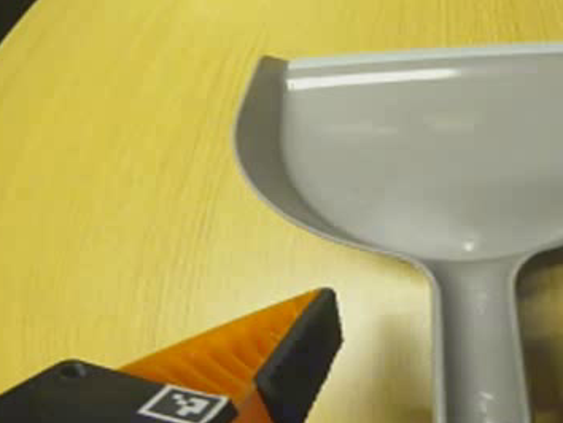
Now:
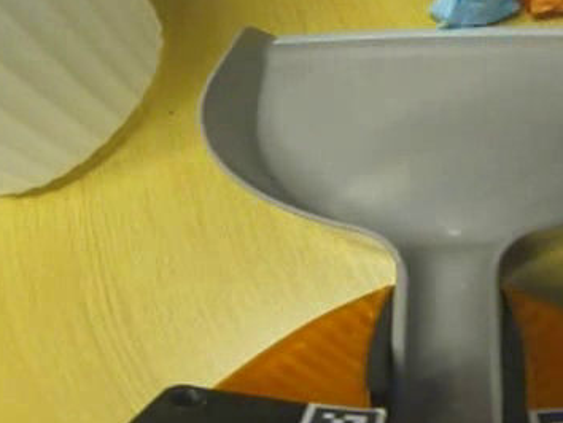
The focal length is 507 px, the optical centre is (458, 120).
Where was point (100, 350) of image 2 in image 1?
[238, 84]
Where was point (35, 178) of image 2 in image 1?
out of view
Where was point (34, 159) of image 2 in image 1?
out of view
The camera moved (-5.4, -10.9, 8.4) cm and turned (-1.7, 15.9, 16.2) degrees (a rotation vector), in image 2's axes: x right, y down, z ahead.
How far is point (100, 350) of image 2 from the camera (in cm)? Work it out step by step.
Match in image 1: (238, 84)
Lens distortion: too large to triangulate
Estimated depth ≈ 17.7 cm
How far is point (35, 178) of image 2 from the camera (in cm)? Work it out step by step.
Match in image 1: out of view, so can't triangulate
Estimated depth ≈ 21.4 cm
